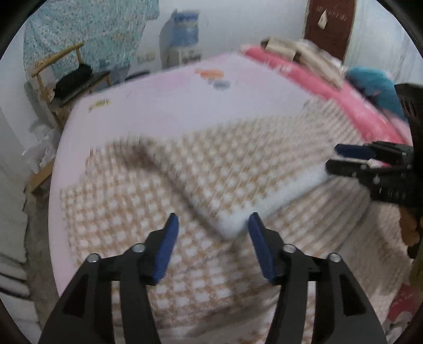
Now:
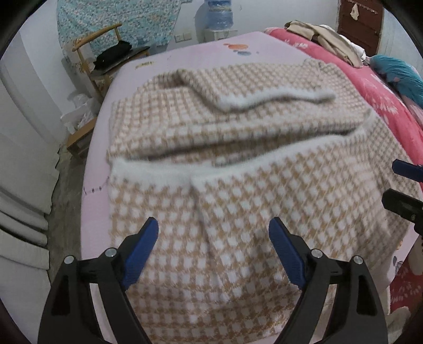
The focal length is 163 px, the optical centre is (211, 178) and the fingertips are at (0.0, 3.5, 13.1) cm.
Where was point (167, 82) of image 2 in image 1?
[128, 156]
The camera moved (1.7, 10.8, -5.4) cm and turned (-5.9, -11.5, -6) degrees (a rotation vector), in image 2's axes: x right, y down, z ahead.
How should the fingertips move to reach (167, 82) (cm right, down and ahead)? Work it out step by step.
Match in image 1: (128, 156)
Lens distortion: too large to triangulate
Depth by eye ≈ 22.5 cm
Right of the camera ≈ -7.1 cm
Down from the camera ≈ -15.5 cm
From the fingertips = (right, down, depth) - fingertips = (-7.1, -15.5, 22.5) - (0.0, 3.5, 13.1) = (-7.1, -19.0, 9.4) cm
Would closing now pinch that exact spot? no
